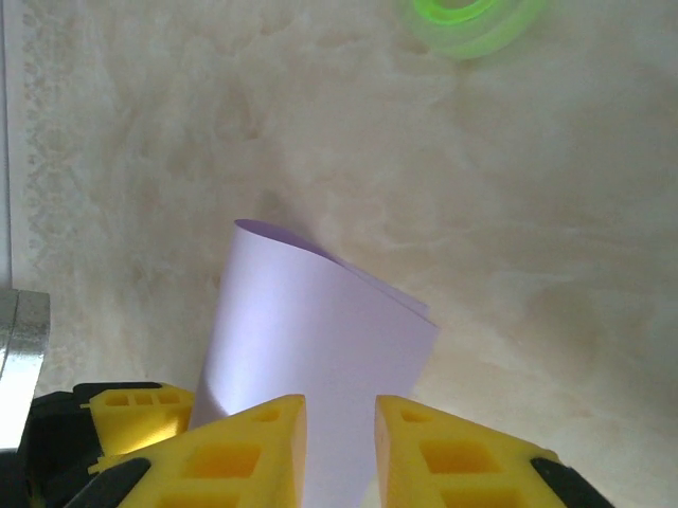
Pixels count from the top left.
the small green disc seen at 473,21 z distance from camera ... 10.9 cm
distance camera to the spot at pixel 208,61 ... 20.9 cm
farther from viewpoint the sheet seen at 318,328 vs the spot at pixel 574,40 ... the sheet seen at 318,328
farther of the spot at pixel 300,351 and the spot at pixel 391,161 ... the spot at pixel 300,351
